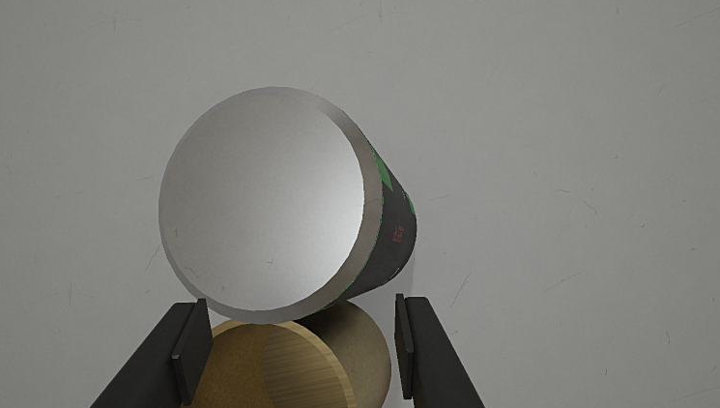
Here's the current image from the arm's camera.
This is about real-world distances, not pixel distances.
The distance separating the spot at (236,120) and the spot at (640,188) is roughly 19 cm.
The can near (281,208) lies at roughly 12 cm from the camera.
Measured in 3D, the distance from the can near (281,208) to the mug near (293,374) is 14 cm.
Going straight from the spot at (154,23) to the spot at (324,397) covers 24 cm.
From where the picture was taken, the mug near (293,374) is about 23 cm away.
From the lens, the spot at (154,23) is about 28 cm away.
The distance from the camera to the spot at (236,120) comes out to 12 cm.
